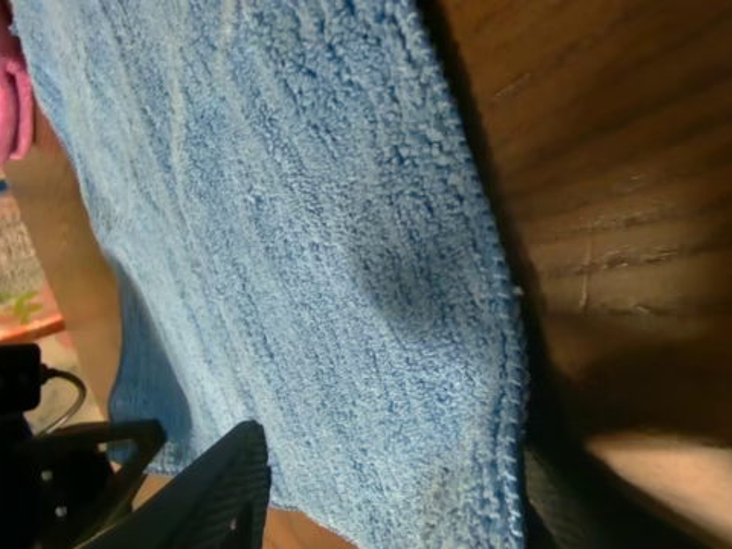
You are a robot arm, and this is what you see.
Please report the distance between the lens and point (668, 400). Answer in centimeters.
6.7 cm.
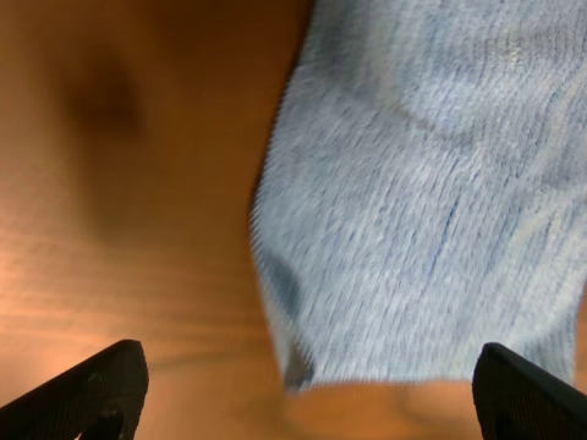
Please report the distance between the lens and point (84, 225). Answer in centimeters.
15.3 cm.
